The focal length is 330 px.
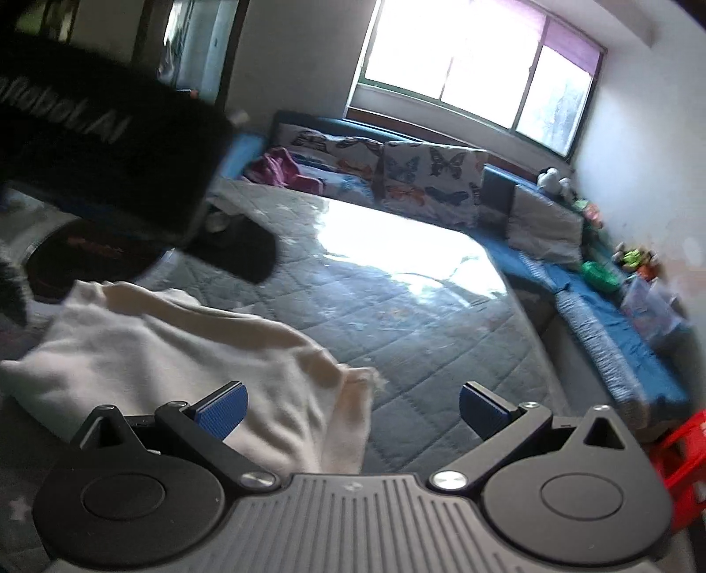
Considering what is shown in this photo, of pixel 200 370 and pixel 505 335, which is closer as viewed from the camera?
pixel 200 370

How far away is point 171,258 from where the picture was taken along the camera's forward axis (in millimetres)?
356

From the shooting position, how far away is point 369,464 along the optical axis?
0.721 feet

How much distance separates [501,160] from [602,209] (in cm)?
97.8

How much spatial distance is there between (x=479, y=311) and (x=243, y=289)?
309 mm

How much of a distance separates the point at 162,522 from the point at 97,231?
504 mm

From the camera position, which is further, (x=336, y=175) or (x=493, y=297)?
(x=336, y=175)

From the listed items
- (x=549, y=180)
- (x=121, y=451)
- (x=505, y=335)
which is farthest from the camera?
(x=549, y=180)

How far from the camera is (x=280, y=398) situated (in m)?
0.22

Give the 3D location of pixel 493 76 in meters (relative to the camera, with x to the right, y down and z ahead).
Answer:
(1.226, -2.012, 2.163)

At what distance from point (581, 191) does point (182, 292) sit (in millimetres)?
3189

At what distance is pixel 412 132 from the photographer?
2065 millimetres

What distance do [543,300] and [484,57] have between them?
2201mm

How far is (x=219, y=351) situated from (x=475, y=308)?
33.8 centimetres

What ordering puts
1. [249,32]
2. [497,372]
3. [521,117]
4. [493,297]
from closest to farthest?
[497,372] → [493,297] → [249,32] → [521,117]

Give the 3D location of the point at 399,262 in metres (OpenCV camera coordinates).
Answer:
(0.068, -0.065, 0.486)

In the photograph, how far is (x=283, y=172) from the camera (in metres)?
1.53

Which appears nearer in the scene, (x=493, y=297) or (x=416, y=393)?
(x=416, y=393)

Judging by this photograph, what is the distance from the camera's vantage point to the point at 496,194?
1.93 metres

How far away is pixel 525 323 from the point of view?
44.0cm

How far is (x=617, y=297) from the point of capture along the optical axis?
1555 mm

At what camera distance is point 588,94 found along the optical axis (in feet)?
6.67

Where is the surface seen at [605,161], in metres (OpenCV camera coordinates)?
(2.152, -1.229, 1.985)
